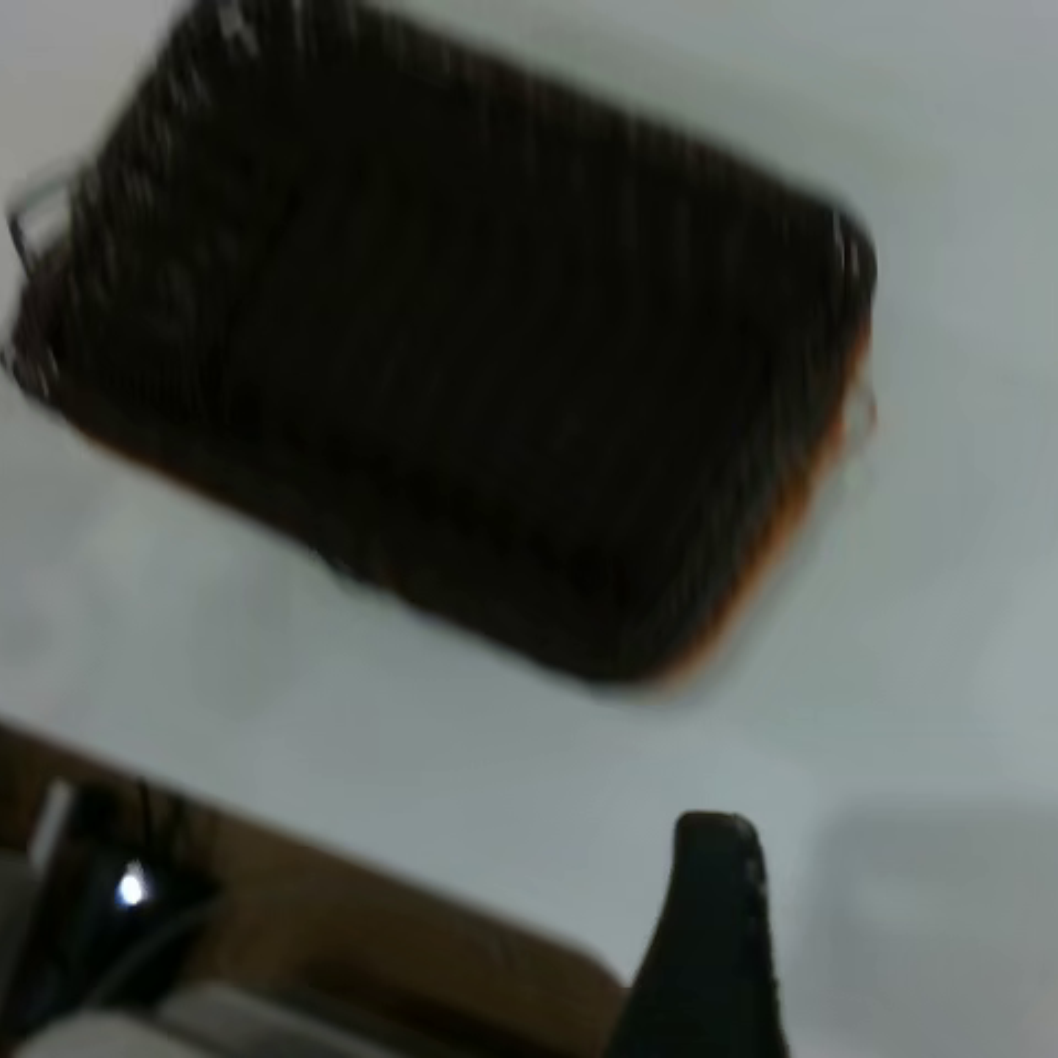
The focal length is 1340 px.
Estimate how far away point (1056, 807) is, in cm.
57.8
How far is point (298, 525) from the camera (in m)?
0.545
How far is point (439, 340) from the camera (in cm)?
63.2
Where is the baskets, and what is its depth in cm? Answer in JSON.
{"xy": [459, 375], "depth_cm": 62.7}
